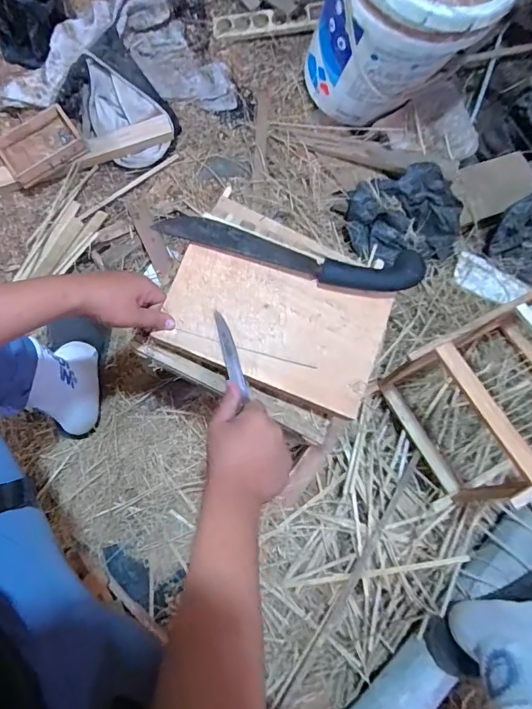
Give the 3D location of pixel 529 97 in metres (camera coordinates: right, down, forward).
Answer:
(0.559, -0.559, 0.988)

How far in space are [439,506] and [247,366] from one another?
43.2 centimetres

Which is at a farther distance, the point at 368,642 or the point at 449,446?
the point at 449,446

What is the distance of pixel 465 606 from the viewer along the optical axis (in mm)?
683

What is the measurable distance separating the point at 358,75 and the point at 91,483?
0.912 m

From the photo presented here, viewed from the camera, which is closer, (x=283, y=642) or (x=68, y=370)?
(x=68, y=370)

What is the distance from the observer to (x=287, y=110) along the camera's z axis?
98.4 cm

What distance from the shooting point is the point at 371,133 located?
0.948m

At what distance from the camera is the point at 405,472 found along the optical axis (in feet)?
2.609

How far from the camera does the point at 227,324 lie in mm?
567

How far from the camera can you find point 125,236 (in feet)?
2.820

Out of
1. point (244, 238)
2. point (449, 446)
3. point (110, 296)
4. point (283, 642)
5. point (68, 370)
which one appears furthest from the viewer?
point (449, 446)

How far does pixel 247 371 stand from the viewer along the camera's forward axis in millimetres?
561

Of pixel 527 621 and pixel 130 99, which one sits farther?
pixel 130 99

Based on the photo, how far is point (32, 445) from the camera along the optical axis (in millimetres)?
741

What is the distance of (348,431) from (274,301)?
0.324m

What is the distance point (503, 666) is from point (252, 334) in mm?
499

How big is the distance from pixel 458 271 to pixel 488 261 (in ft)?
0.220

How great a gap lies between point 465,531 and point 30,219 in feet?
3.258

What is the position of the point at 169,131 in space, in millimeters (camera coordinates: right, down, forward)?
(-202, -459, 850)

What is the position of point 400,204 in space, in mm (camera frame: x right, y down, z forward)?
(271, -313, 922)

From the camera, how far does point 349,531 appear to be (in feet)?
2.515

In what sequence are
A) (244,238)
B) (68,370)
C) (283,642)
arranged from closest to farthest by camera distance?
1. (244,238)
2. (68,370)
3. (283,642)
